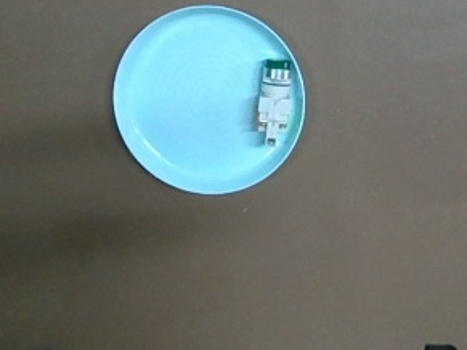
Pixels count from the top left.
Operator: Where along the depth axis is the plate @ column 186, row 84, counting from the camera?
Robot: 61.0 cm
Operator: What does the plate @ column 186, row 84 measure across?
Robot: 18.6 cm
